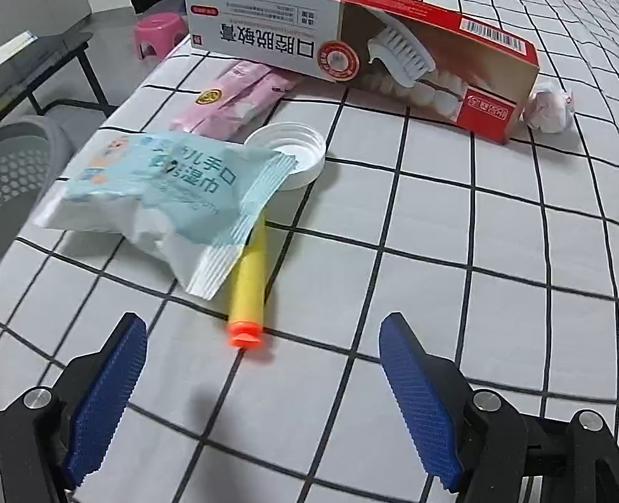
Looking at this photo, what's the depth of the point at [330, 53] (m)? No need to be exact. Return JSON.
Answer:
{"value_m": 0.20}
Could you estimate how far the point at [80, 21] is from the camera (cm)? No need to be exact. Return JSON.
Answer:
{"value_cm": 224}
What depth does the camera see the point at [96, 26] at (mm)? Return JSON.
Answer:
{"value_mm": 2250}
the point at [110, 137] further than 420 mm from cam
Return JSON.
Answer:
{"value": false}
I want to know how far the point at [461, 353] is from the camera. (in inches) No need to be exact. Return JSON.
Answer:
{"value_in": 5}
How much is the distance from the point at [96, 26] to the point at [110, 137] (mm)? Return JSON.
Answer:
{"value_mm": 2975}
